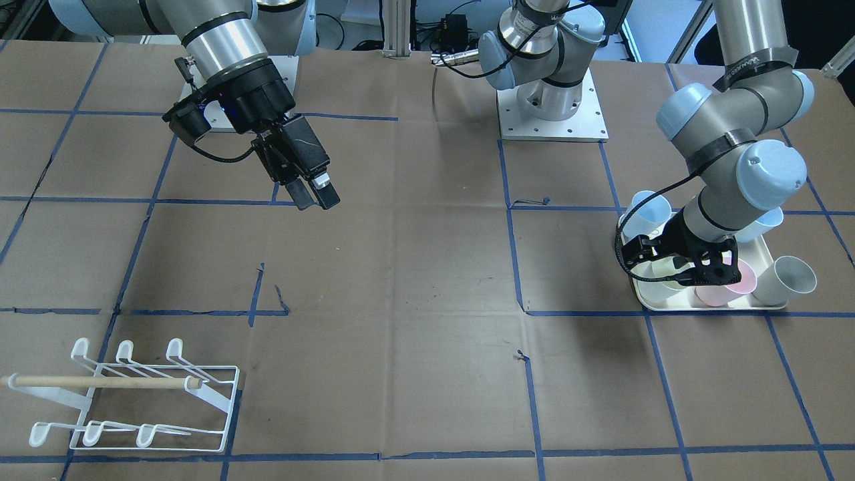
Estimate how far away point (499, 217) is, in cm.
97.4
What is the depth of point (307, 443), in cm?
73.9
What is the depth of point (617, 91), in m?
1.17
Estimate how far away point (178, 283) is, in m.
0.86
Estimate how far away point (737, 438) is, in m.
0.77
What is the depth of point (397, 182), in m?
1.00
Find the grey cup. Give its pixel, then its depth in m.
(788, 277), 0.882 m
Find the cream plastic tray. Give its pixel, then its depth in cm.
(750, 304), 89.2 cm
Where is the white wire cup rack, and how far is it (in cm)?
(174, 405), 75.7 cm
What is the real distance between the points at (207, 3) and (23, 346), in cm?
70.9
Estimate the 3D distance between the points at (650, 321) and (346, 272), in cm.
57.9
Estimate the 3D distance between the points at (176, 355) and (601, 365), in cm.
68.3
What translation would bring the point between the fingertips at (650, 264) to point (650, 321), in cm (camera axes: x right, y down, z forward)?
1.2, 10.8, 2.6
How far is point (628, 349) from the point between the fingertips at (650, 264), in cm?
15.9
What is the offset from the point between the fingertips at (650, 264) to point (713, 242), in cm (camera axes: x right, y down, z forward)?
0.7, -3.8, -17.6
